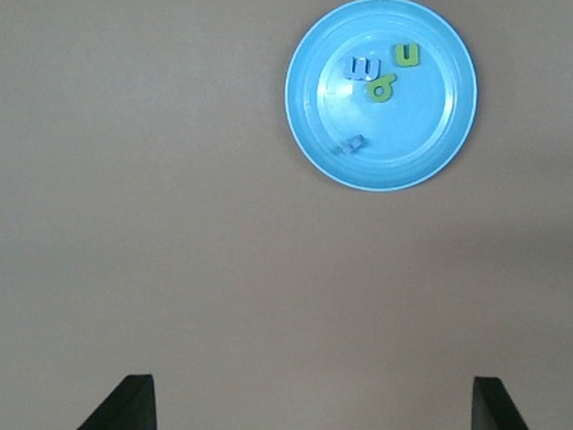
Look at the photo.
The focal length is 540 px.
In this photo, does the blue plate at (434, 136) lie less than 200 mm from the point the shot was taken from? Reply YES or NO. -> NO
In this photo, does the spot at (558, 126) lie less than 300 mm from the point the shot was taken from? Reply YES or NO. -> NO
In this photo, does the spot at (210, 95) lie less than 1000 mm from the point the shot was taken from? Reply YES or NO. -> YES
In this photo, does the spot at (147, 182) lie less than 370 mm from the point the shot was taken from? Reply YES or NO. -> NO
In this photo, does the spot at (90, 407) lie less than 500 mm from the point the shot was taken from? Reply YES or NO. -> NO
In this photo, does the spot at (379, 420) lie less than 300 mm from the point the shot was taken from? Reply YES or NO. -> NO
